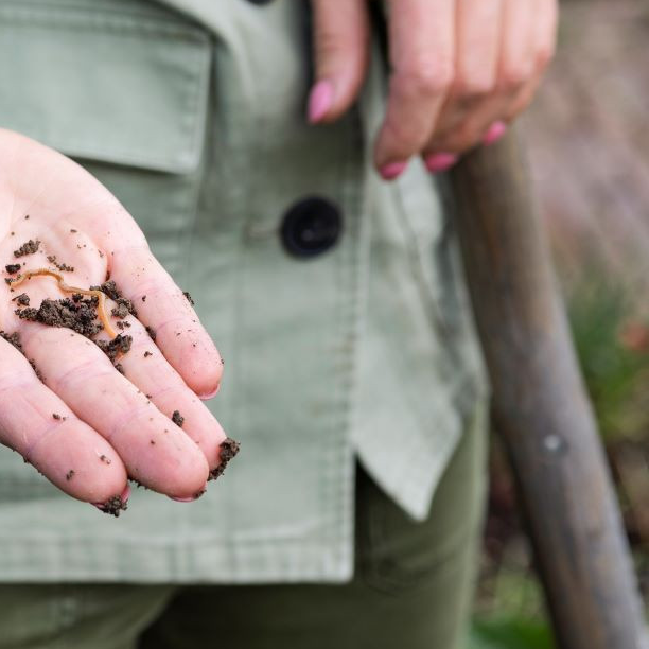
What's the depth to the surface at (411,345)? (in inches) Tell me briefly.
30.2 inches, roughly.
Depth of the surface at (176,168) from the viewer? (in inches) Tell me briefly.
I'd say 26.3 inches.
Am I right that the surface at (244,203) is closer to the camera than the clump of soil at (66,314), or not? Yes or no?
No.
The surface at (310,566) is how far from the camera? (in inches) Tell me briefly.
It's roughly 28.1 inches from the lens.
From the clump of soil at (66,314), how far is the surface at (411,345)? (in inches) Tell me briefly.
About 9.1 inches.
